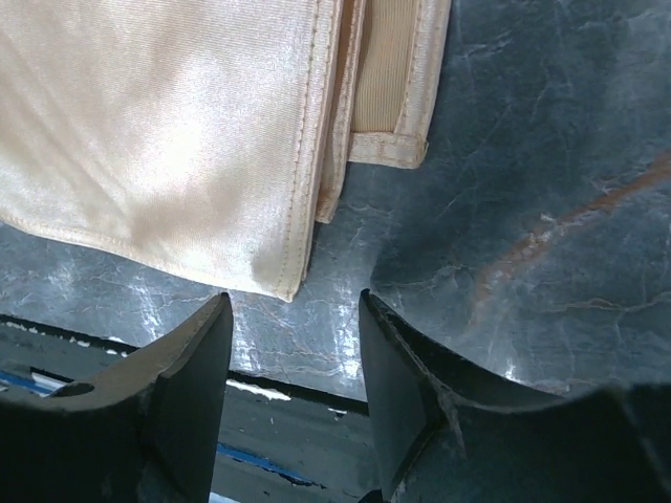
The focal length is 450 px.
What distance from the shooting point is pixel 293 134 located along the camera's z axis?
12.8 cm

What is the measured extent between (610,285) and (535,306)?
2.0 cm

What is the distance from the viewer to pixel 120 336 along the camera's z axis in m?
0.229

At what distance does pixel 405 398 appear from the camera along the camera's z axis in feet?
0.285

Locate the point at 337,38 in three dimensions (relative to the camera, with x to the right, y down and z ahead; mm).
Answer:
(0, -52, 110)

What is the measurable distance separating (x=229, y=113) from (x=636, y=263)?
0.118m

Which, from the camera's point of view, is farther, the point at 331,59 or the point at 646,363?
the point at 646,363

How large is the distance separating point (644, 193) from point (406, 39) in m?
0.068

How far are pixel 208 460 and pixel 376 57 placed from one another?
0.108 metres

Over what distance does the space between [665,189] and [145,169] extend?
150 millimetres

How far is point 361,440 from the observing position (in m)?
0.205

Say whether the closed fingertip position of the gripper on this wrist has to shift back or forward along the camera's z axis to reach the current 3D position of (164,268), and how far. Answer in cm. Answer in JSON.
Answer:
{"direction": "forward", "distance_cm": 3.3}

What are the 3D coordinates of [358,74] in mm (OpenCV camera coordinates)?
(6, -46, 118)

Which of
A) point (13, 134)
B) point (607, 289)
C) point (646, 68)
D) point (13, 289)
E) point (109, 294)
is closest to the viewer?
point (646, 68)

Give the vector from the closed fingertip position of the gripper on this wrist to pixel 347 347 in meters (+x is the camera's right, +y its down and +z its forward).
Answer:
(0.018, 0.020, 0.027)

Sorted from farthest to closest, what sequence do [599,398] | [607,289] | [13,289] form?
[13,289] → [607,289] → [599,398]

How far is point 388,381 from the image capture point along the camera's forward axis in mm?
102

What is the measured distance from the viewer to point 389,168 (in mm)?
131

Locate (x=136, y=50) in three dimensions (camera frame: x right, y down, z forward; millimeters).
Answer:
(-60, -61, 132)

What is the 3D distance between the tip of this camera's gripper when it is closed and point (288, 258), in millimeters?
16

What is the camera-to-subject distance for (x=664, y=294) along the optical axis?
0.126 meters

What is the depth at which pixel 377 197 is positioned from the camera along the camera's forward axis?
137 mm

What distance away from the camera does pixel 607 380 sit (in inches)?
5.76

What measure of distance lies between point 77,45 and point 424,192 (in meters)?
0.118

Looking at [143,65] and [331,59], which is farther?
[143,65]

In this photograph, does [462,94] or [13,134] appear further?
[13,134]

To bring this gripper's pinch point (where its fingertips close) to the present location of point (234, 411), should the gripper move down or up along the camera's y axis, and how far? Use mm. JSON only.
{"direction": "down", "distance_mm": 65}
